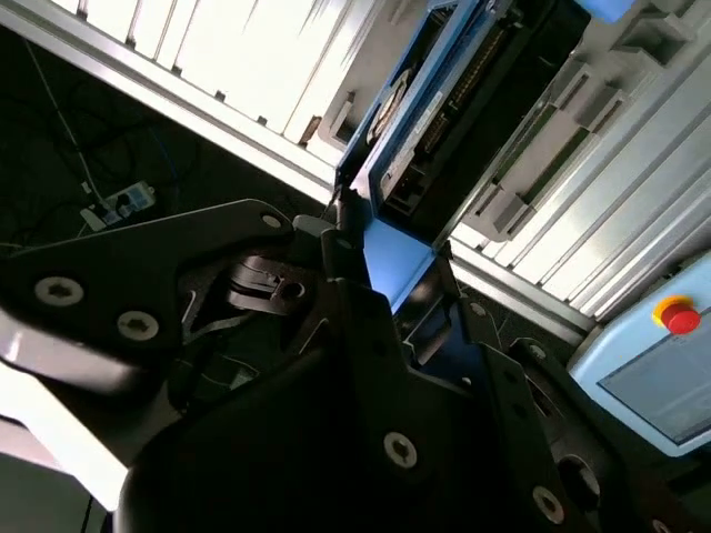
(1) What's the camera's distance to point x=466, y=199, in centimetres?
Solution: 13.0 centimetres
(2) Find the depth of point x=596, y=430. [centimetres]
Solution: 9.9 centimetres
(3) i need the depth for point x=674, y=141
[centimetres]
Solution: 38.3 centimetres
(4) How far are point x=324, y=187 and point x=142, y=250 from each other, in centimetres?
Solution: 33.7 centimetres
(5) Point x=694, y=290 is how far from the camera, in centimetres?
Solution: 41.2 centimetres
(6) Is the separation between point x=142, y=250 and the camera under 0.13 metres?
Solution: yep
